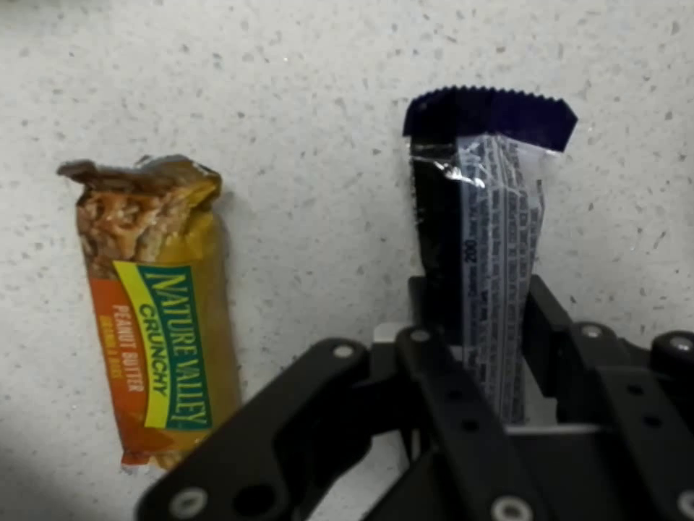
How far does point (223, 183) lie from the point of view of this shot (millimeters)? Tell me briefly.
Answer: The depth is 180 millimeters.
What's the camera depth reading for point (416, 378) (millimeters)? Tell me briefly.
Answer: Roughly 104 millimeters.
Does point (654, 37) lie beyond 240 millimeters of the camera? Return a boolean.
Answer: false
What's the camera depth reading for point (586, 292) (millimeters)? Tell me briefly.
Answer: 179 millimeters or so.
